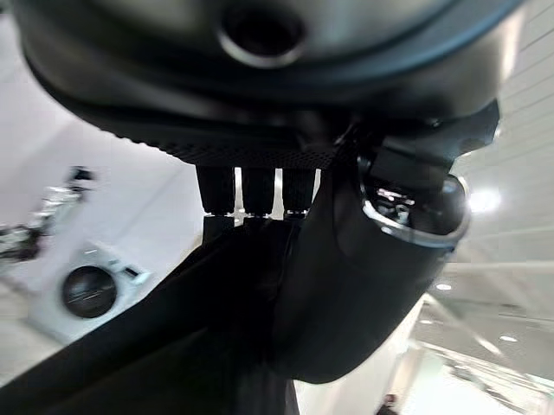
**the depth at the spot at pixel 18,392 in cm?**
6.4

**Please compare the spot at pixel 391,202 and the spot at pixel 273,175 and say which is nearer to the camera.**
spot at pixel 391,202

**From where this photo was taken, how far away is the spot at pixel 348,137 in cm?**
6.7

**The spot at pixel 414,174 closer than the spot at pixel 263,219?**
Yes

